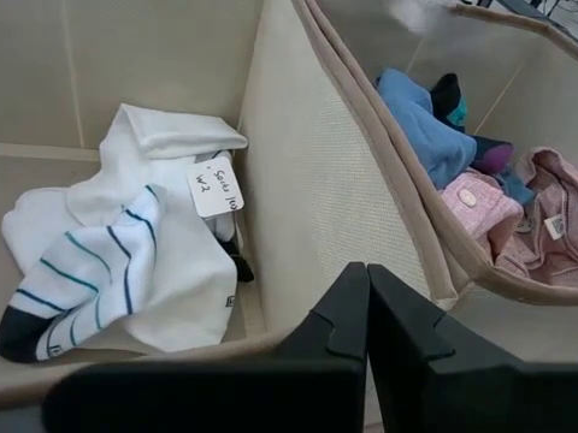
Prompt: Looking at the gripper, is the handwritten paper tag at (213,182) off to its left or its right?
1. right
2. left
Response: 2

Prompt: how much further forward from fingertips to the blue sock at (429,126)
1. 22.6 cm
2. 48.2 cm
Response: 1

Prompt: Does the hand's line of travel pass the blue sock at (429,126) at a distance of 3 cm or less?
1. Yes
2. No
Response: 2

Prompt: Can you tell me the distance from the gripper's fingers to the pink shirt at (572,223)?
1. 72.3 cm
2. 157.3 cm
3. 15.3 cm
4. 33.2 cm
Response: 4

